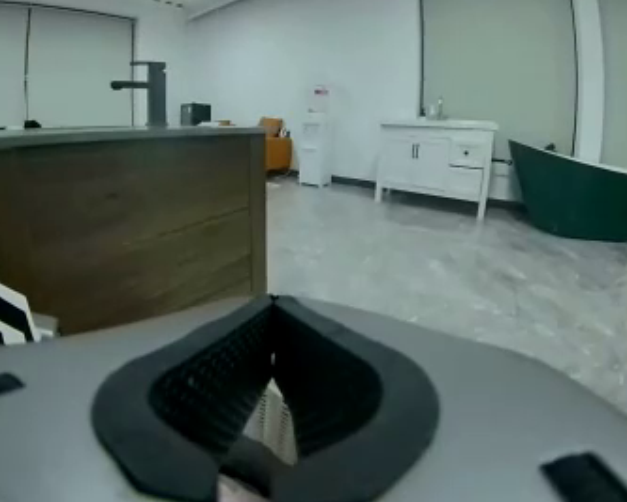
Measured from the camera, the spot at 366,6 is 93.0 in away.
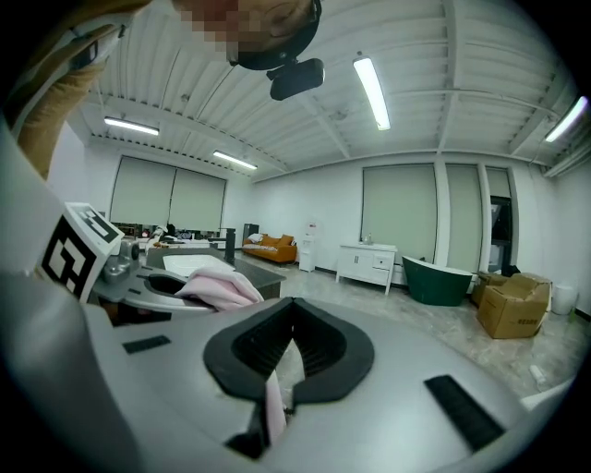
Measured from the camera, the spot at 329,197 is 129.9 in away.
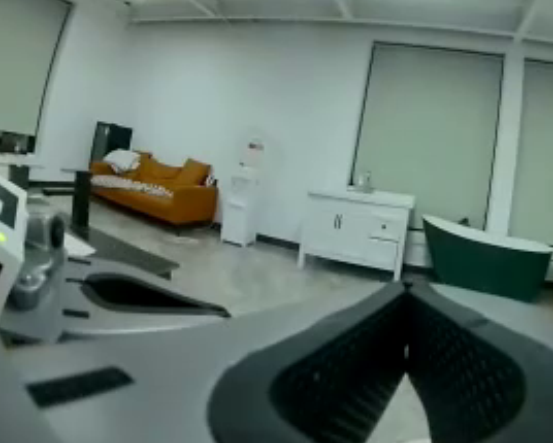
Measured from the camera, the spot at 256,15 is 135.1 in away.
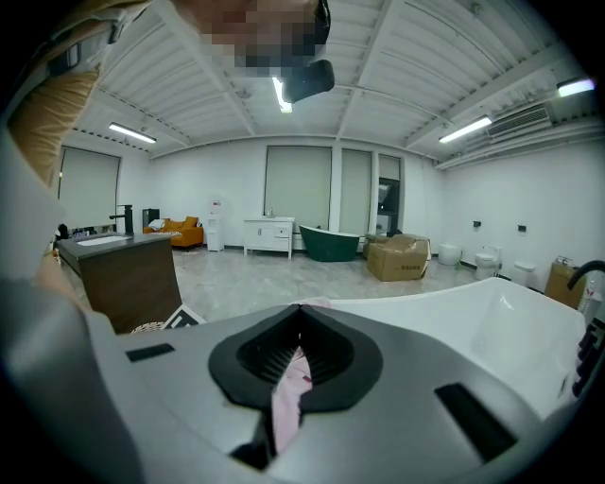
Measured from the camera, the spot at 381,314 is 16.7 in away.
